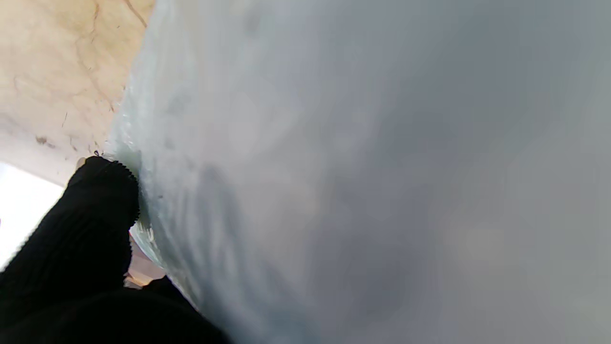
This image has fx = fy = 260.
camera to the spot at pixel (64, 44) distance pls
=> 14.3cm
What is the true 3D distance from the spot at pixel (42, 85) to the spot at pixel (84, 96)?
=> 4.0cm
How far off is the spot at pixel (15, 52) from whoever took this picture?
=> 16.4cm
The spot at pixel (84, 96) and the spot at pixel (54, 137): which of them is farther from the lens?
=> The spot at pixel (54, 137)
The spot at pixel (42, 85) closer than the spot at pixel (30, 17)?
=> Nope
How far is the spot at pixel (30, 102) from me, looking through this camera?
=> 23.3cm
